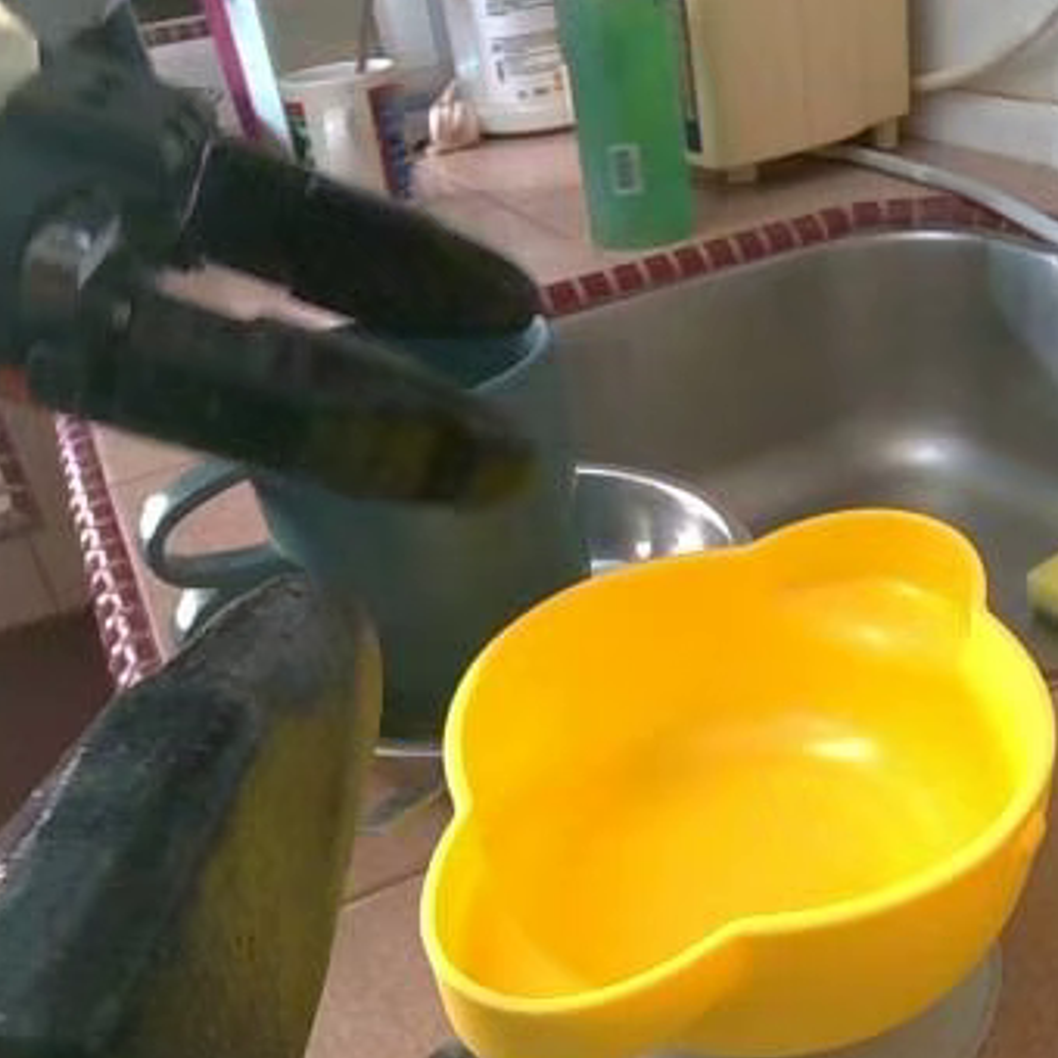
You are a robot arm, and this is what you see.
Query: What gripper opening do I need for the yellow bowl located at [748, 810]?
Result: I'd say 10.8 centimeters.
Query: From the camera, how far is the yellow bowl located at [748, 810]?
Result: About 26.3 centimeters.
